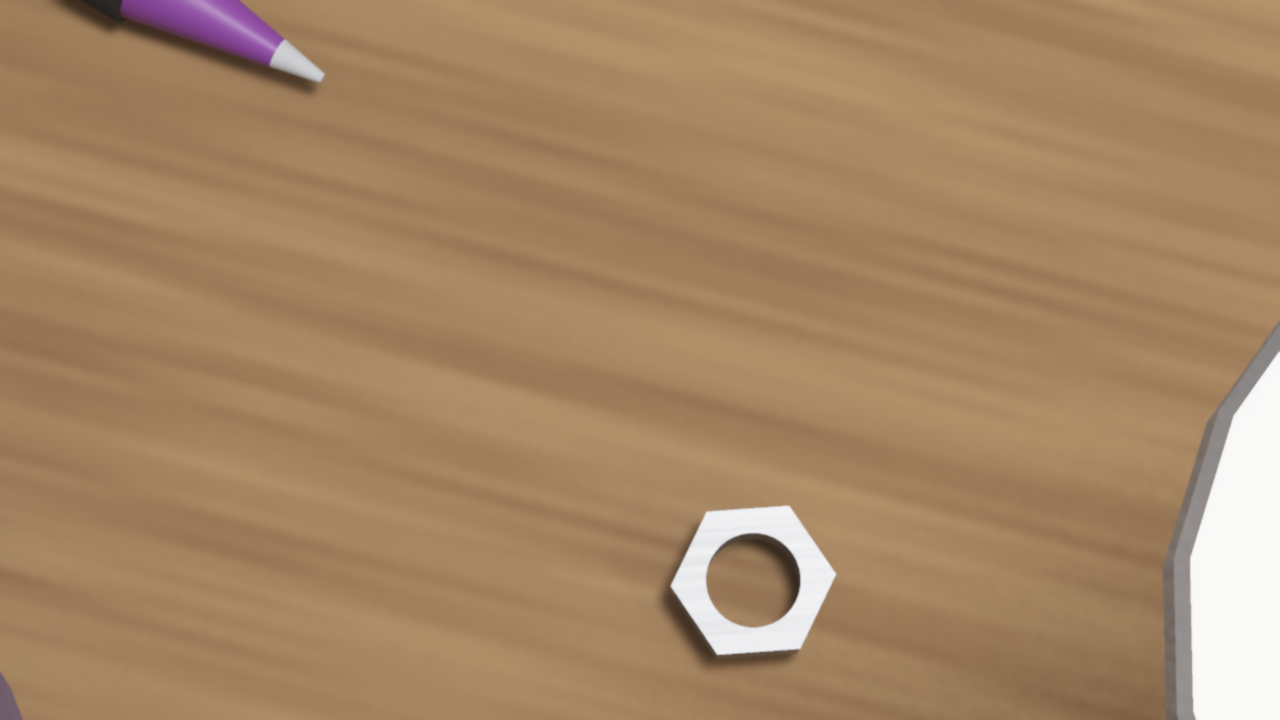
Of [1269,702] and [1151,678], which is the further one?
[1151,678]

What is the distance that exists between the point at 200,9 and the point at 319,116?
23 millimetres

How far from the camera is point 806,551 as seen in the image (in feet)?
1.926

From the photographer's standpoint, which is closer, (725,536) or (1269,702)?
(1269,702)

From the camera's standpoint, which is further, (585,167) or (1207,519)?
(585,167)

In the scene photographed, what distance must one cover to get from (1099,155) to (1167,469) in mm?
45

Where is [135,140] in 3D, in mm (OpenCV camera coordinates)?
(-70, -30, 605)

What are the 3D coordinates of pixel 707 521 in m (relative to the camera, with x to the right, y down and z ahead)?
(0.009, 0.022, 0.588)

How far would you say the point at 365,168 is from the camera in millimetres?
605

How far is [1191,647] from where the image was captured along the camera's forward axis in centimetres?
28.6

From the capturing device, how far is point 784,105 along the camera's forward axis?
1.988 feet

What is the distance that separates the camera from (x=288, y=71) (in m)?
0.599

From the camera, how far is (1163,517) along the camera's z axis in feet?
1.962

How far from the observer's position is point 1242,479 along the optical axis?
28.7 centimetres

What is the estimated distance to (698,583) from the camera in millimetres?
587

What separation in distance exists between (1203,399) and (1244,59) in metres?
0.048
